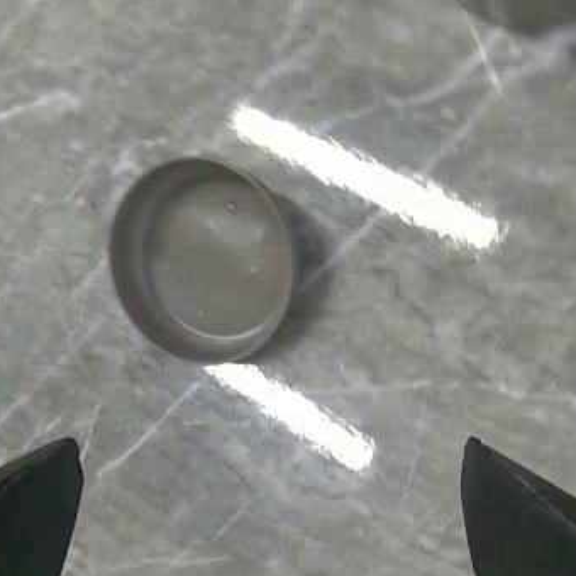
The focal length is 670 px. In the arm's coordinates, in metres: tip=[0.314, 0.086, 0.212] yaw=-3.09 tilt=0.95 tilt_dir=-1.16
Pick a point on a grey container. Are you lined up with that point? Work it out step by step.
Grey container: pixel (520, 0)
Going straight down, the gripper lands at: (462, 410)
Offset right in the picture ≈ 0.028 m
Offset up in the picture ≈ 0.195 m
Picture right, in the arm's axes = (cos(yaw), sin(yaw)) = (cos(-3.09), sin(-3.09)) = (-0.999, -0.052)
Picture up, in the arm's axes = (-sin(yaw), cos(yaw)) = (0.052, -0.999)
Move = offset right × picture right + offset up × picture up = 0.028 × (-0.999, -0.052) + 0.195 × (0.052, -0.999) = (-0.018, -0.196) m
New position = tip + move = (0.314, 0.086) + (-0.018, -0.196) = (0.296, -0.110) m
Distance to move = √((-0.018)² + (-0.196)²) = 0.197 m
Lined up (within 0.02 m)? 0.197 ≥ 0.02, so no
